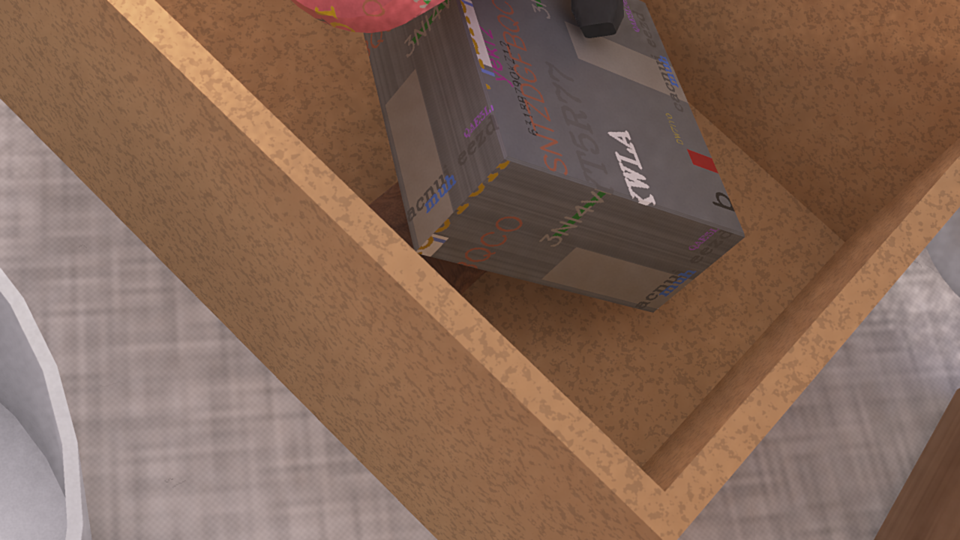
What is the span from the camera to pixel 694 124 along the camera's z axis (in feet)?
1.31

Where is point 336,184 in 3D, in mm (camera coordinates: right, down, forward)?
(-34, -20, 286)

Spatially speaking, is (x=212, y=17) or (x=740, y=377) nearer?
(x=740, y=377)

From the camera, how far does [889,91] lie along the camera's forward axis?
0.40 m

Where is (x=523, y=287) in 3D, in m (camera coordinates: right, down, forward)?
(0.015, 0.006, 0.418)

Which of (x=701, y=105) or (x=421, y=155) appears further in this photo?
(x=701, y=105)

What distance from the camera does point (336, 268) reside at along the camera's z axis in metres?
0.30

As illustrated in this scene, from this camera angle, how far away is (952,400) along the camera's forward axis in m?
0.44

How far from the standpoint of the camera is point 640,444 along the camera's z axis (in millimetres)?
403

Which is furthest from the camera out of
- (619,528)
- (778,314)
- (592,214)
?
(778,314)

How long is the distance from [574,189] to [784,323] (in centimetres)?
8.9

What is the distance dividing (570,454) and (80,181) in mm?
212

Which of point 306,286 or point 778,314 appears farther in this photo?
point 778,314

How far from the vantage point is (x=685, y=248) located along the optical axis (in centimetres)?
37.3

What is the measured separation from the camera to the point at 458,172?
1.098ft

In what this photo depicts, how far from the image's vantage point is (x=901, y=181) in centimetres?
41.8

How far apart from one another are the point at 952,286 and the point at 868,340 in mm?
45

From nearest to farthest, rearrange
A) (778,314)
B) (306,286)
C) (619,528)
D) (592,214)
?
1. (619,528)
2. (306,286)
3. (592,214)
4. (778,314)

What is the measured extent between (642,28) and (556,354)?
0.12 metres

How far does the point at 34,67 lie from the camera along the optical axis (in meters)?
0.36

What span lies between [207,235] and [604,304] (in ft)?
0.47

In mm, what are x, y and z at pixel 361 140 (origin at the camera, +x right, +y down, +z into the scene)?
(-42, -46, 429)

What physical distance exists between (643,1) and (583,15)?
0.08 m
